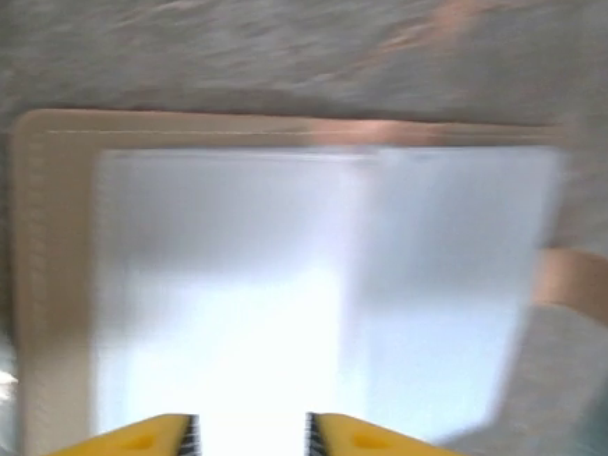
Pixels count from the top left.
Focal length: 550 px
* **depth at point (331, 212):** 0.133 meters.
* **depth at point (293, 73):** 0.118 meters.
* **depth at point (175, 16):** 0.100 meters.
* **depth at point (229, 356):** 0.130 meters.
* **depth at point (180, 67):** 0.103 meters.
